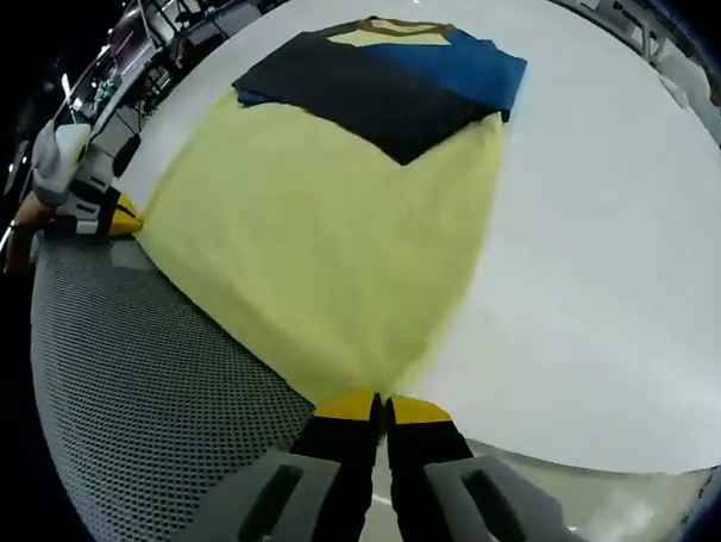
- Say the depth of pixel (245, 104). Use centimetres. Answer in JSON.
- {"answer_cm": 22.3}
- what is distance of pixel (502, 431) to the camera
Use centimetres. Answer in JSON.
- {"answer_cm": 10.8}
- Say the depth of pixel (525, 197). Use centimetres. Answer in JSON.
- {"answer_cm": 13.7}
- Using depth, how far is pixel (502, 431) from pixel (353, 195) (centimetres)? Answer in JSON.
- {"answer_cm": 17.7}
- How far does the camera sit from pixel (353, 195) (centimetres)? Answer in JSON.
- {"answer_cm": 16.2}
